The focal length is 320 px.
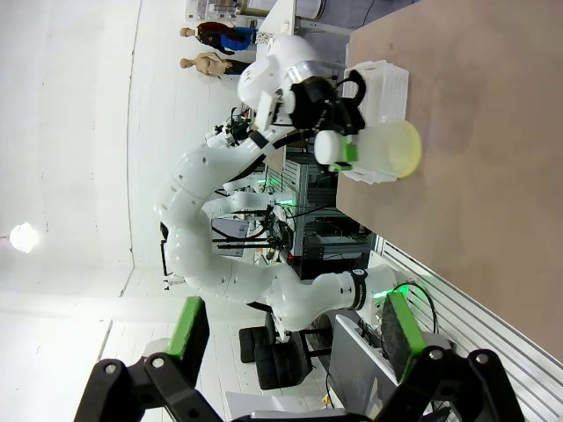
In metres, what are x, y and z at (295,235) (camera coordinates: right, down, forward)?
(0.073, 0.126, 1.937)

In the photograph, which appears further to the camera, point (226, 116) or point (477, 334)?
point (226, 116)

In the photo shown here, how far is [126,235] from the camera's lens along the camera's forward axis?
462.4 cm

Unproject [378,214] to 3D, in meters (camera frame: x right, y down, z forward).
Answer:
(0.249, 0.001, 0.807)

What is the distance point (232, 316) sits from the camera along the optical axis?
3897mm

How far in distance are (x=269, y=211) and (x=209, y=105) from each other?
3202 millimetres

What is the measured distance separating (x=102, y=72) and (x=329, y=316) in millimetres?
4571

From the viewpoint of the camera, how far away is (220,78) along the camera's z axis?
14.972 ft

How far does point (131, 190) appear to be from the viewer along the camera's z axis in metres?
4.505

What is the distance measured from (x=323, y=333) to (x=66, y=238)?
13.470 ft

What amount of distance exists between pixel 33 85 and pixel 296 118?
5.241 meters

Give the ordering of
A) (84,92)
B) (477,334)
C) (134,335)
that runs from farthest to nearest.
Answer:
(84,92) > (134,335) > (477,334)

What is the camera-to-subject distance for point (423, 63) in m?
0.598

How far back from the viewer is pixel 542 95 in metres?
0.334

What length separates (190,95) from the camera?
14.739ft

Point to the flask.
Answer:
(389, 148)

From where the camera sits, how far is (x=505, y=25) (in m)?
0.371

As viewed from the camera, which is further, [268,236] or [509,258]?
[268,236]
